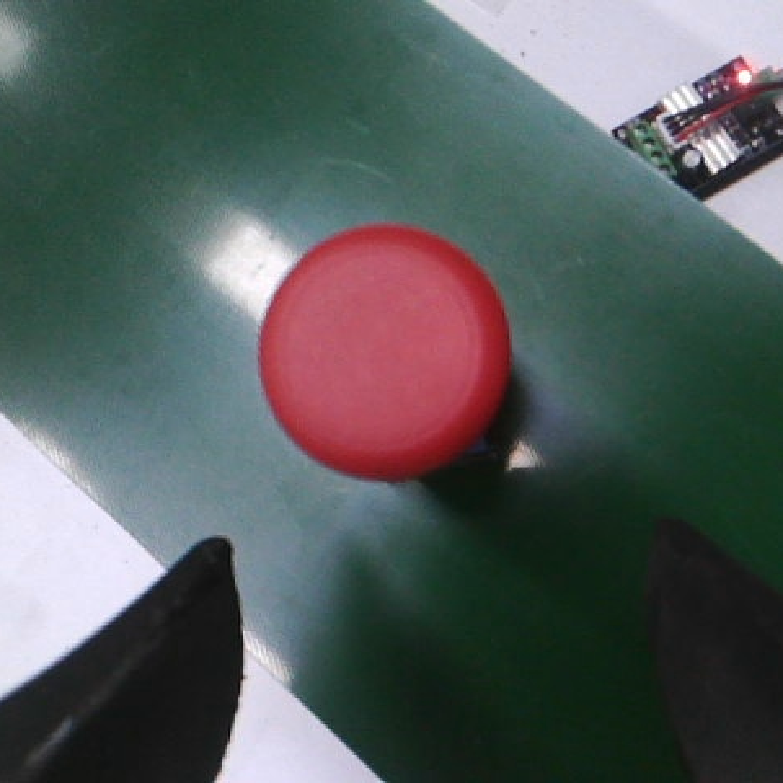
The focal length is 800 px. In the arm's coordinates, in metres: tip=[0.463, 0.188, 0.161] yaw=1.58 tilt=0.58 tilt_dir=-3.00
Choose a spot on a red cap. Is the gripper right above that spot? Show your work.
Red cap: at (385, 349)
Going straight down, the gripper lands at: (477, 575)
Error right in the image ≈ -0.009 m
Error up in the image ≈ 0.035 m
Image right, in the arm's axes = (cos(yaw), sin(yaw)) = (cos(1.58), sin(1.58)) = (-0.009, 1.000)
Image up, in the arm's axes = (-sin(yaw), cos(yaw)) = (-1.000, -0.009)
Move = error right · image right + error up · image up = -0.009 · (-0.009, 1.000) + 0.035 · (-1.000, -0.009) = (-0.035, -0.009) m
New position = tip + move = (0.463, 0.188) + (-0.035, -0.009) = (0.428, 0.179) m
Length of the move = √((-0.035)² + (-0.009)²) = 0.036 m
Lined up (within 0.02 m)? 0.036 ≥ 0.02, so no
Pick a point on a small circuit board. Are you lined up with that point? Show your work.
Small circuit board: at (708, 132)
Going straight down, the gripper lands at: (477, 575)
Error right in the image ≈ 0.073 m
Error up in the image ≈ 0.132 m
Image right, in the arm's axes = (cos(yaw), sin(yaw)) = (cos(1.58), sin(1.58)) = (-0.009, 1.000)
Image up, in the arm's axes = (-sin(yaw), cos(yaw)) = (-1.000, -0.009)
Move = error right · image right + error up · image up = 0.073 · (-0.009, 1.000) + 0.132 · (-1.000, -0.009) = (-0.133, 0.072) m
New position = tip + move = (0.463, 0.188) + (-0.133, 0.072) = (0.330, 0.260) m
Length of the move = √((-0.133)² + 0.072²) = 0.151 m
Lined up (within 0.02 m)? 0.151 ≥ 0.02, so no
